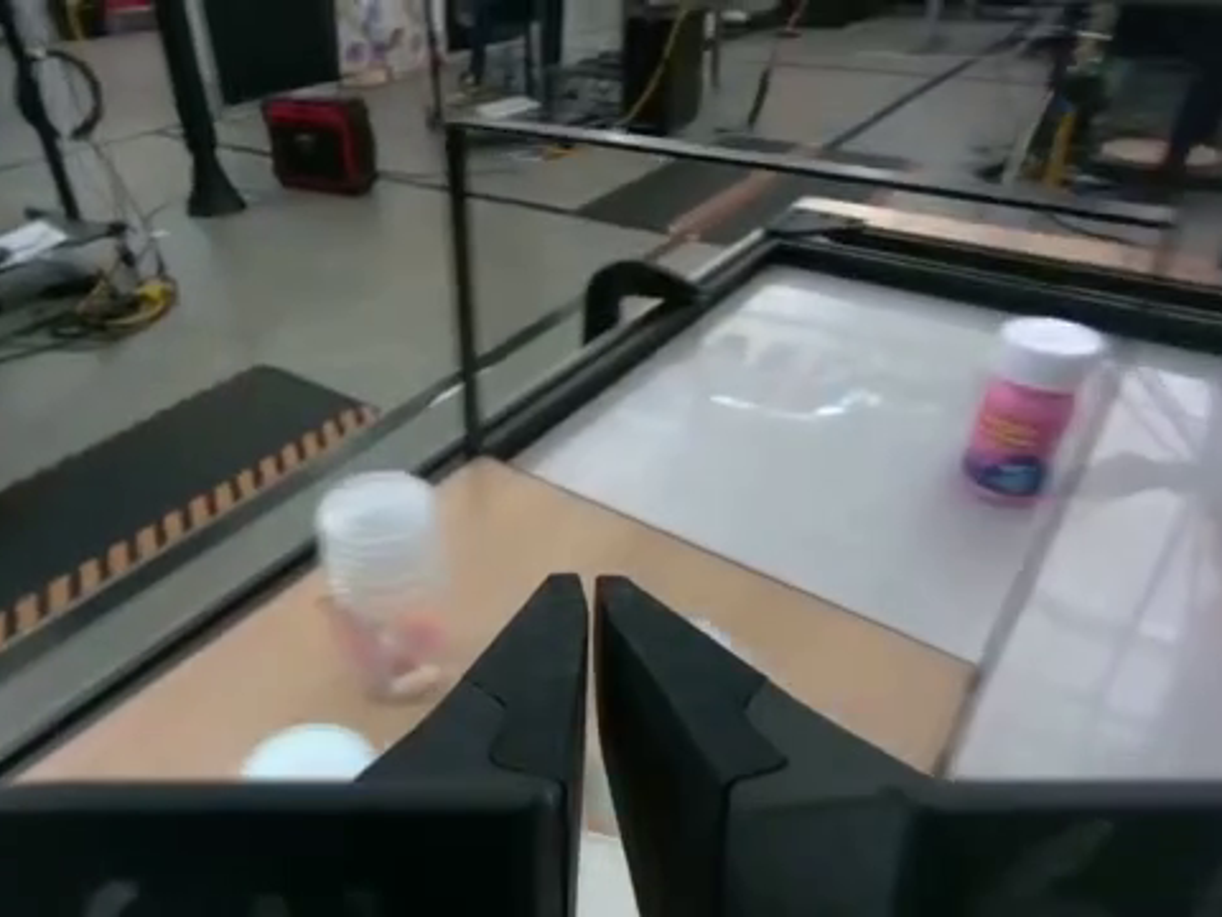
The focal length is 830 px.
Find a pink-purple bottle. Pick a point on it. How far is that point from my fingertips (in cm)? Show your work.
Where the fingertips would meet: pixel (590, 610), depth ≈ 11.0 cm
Pink-purple bottle: pixel (1052, 347), depth ≈ 34.1 cm
Ahead = object depth - fingertip depth = 34.1 - 11.0 = 23.1 cm
Right of the fingertips ≈ 21.4 cm
Down from the fingertips ≈ -6.8 cm
Distance = sqrt(ahead^2 + right^2 + down^2) = sqrt(23.1^2 + 21.4^2 + (-6.8)^2) = 32.2 cm
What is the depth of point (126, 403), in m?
2.155
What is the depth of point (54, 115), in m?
2.911
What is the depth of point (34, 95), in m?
2.785
